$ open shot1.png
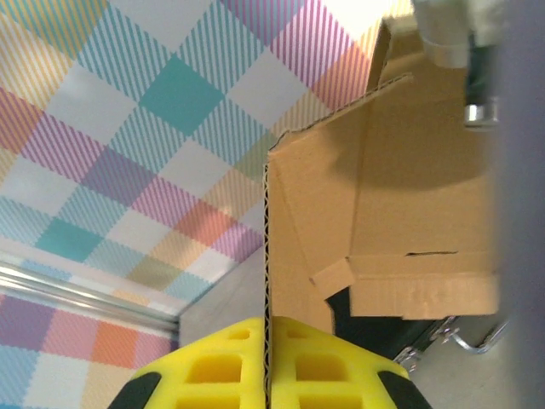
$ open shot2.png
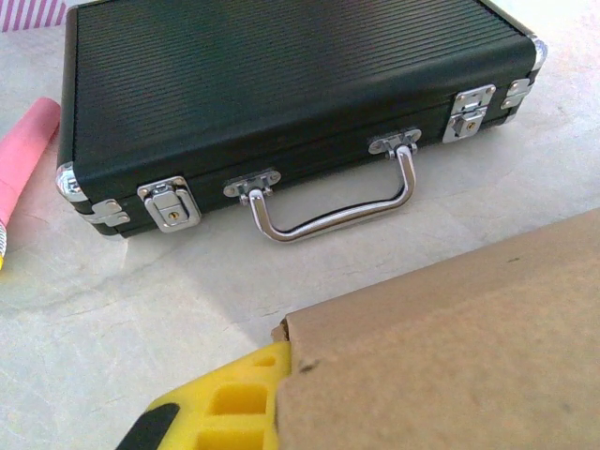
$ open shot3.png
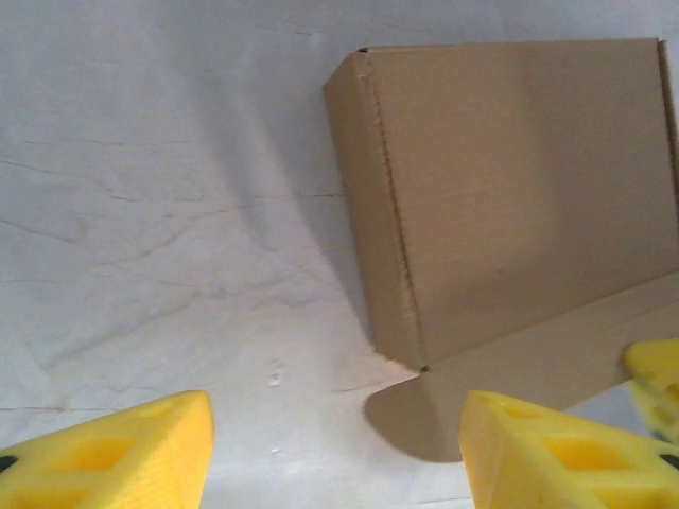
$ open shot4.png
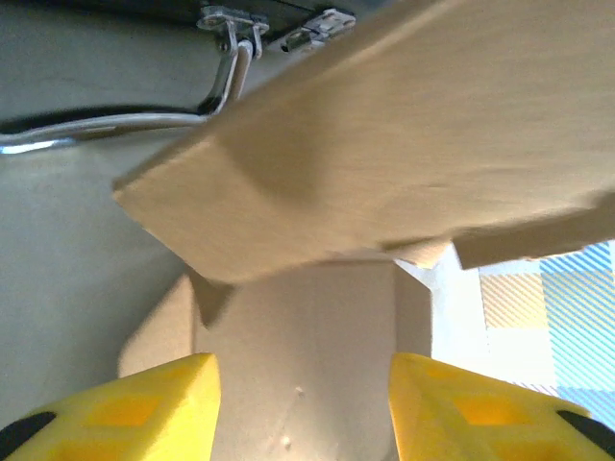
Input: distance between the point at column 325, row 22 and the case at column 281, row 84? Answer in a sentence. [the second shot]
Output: The distance from the point at column 325, row 22 to the case at column 281, row 84 is 7.2 cm.
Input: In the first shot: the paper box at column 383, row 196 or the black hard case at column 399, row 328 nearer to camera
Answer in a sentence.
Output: Between the black hard case at column 399, row 328 and the paper box at column 383, row 196, the nearer to the camera turns out to be the paper box.
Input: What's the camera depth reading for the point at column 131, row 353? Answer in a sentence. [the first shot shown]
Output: From where the picture was taken, the point at column 131, row 353 is about 70.3 cm away.
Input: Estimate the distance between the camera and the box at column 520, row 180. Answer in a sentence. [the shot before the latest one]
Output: The distance between the lens and the box at column 520, row 180 is 20.1 cm.
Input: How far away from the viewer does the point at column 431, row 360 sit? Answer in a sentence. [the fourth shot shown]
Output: The range from the camera to the point at column 431, row 360 is 8.5 cm.
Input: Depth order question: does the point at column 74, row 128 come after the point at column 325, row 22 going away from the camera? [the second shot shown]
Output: No
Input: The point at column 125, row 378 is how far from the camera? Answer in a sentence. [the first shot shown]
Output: The point at column 125, row 378 appears at a camera distance of 66.0 cm.
